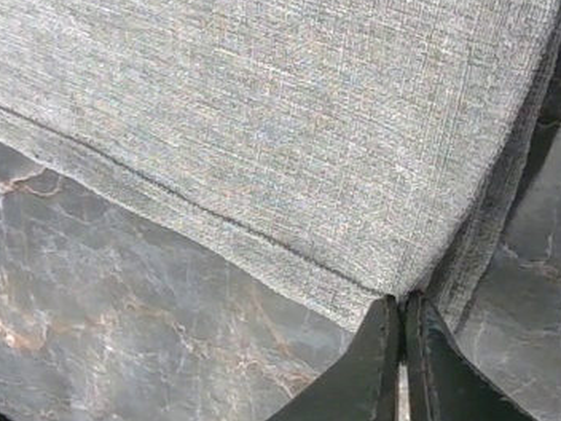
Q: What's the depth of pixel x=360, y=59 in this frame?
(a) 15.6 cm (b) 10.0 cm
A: (a)
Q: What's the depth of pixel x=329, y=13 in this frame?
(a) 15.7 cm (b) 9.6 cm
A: (a)
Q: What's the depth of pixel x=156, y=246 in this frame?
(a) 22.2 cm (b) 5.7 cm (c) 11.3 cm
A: (a)
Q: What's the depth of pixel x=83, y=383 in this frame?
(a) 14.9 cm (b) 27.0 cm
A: (b)
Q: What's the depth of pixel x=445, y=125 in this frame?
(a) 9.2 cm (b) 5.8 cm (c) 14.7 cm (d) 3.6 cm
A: (c)
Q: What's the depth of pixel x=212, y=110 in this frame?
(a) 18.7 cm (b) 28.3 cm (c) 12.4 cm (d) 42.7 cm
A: (a)
